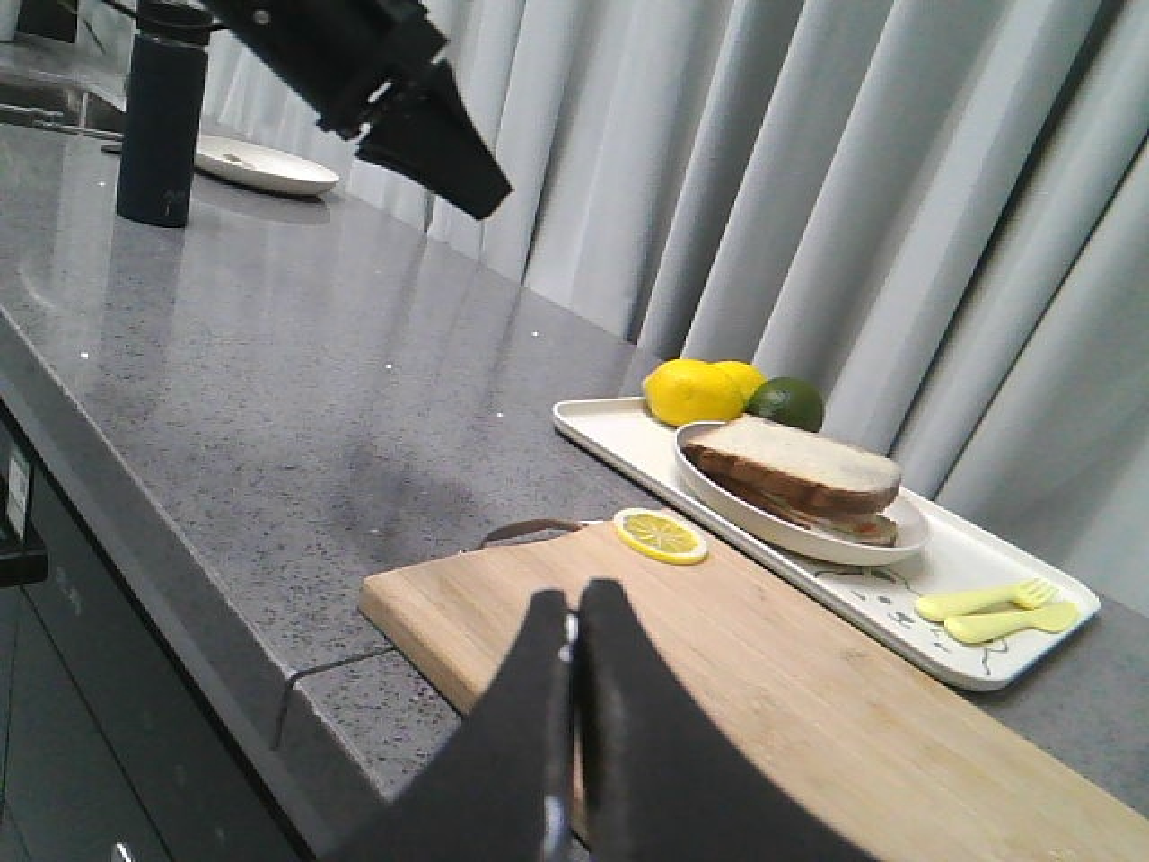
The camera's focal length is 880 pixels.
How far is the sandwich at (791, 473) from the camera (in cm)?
59.7
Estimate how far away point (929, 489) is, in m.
0.827
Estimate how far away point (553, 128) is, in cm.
116.5
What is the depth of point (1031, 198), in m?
0.764
